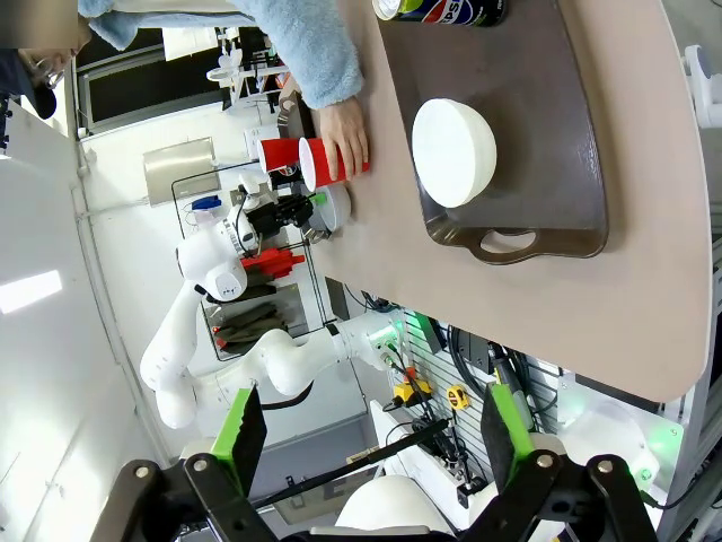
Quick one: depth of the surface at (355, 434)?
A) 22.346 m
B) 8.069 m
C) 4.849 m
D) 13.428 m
C)
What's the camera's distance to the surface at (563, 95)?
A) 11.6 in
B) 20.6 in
A)
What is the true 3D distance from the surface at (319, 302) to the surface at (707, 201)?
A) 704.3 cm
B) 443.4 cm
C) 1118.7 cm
B)
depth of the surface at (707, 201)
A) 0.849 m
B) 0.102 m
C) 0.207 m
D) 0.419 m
C)
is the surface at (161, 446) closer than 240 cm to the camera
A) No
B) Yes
A)
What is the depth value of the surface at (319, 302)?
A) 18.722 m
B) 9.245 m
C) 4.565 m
C)
